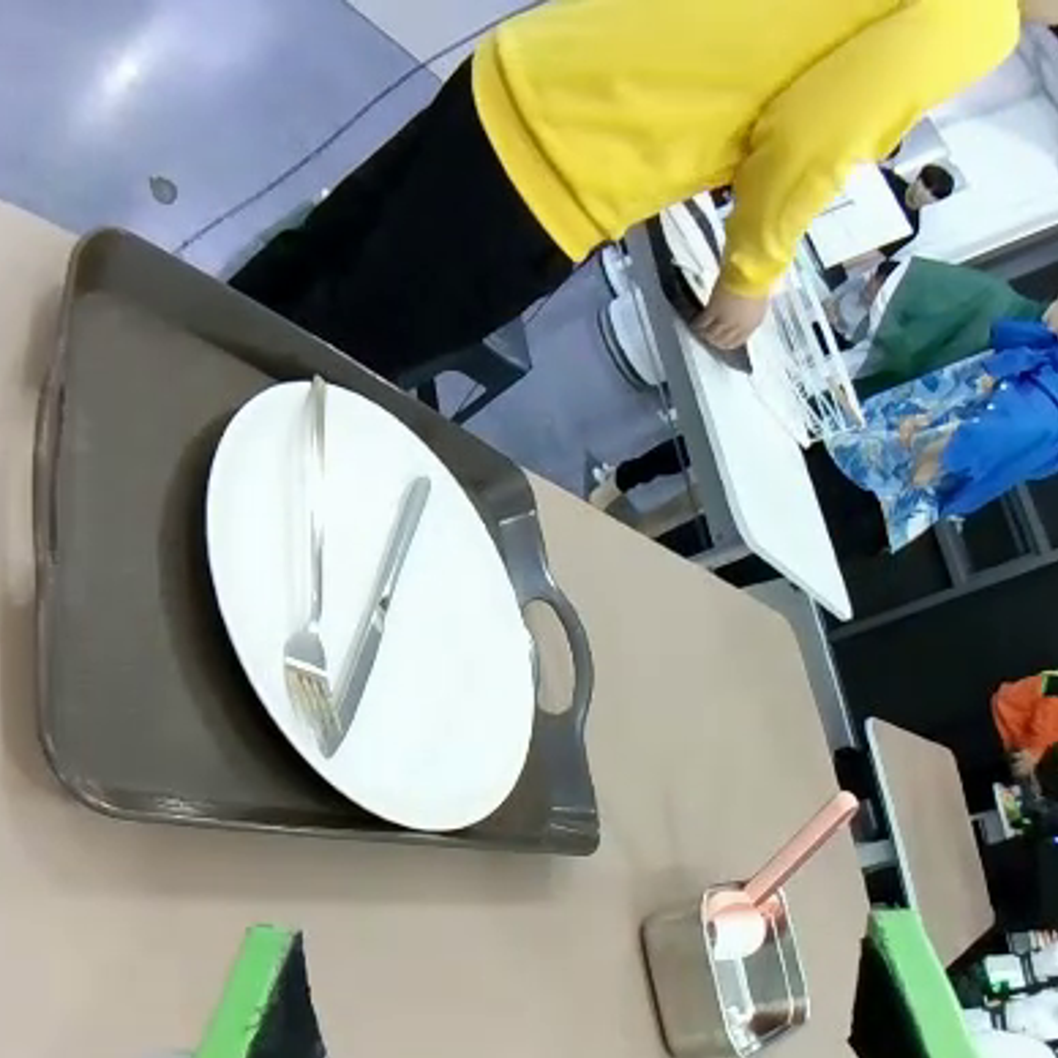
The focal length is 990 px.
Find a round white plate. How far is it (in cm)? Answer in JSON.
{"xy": [437, 748], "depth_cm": 52.8}
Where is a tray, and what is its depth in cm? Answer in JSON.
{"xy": [156, 734], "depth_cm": 38.6}
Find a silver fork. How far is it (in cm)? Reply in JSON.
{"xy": [304, 655], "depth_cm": 46.3}
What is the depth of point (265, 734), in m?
0.441
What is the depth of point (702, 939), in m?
0.646
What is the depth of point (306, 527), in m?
0.492
